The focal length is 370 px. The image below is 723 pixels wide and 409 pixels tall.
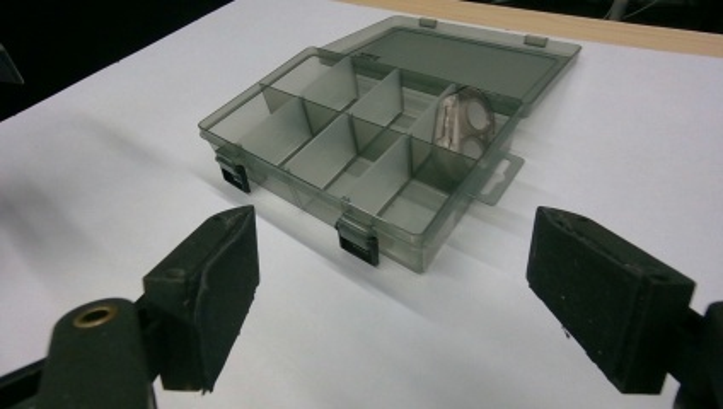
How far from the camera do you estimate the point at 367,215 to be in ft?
0.641

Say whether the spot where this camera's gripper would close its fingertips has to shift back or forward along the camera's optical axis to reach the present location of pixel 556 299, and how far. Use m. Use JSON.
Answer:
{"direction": "back", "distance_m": 0.028}

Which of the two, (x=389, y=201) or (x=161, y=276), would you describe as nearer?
(x=161, y=276)

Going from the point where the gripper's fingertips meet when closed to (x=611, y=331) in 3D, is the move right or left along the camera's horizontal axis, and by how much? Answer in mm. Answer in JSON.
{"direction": "right", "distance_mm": 39}

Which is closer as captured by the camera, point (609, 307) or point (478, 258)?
point (609, 307)

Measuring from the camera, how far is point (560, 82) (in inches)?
12.27

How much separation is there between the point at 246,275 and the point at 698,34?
1.557 ft

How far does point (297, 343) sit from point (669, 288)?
17.3 centimetres

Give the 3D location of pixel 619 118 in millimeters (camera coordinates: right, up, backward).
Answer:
(194, 64, -275)

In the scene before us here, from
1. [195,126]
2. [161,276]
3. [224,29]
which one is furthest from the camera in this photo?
[224,29]

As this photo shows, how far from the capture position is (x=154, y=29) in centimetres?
64.1

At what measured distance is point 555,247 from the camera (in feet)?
0.273

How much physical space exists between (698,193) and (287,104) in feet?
0.897

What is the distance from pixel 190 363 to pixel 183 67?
453 mm

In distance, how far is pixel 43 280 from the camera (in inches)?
9.92

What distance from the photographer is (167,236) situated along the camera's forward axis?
0.263 metres

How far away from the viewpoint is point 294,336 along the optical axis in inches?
7.94

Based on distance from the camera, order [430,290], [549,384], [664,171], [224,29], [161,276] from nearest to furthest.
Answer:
[161,276]
[549,384]
[430,290]
[664,171]
[224,29]

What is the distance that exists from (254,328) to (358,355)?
0.202ft

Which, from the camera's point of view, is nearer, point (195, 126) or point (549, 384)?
point (549, 384)

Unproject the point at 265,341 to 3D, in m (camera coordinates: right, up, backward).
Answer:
(-0.052, -0.075, -0.202)

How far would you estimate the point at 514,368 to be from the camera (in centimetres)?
17.6

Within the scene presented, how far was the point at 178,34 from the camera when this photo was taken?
1.638ft

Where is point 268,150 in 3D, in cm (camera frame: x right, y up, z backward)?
(-6.9, 4.0, -27.8)

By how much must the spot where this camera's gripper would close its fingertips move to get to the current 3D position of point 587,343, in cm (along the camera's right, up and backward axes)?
(3.7, -2.2, 3.7)

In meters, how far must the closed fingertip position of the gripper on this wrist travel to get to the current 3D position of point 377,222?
0.083

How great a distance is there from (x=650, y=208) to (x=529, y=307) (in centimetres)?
10.5
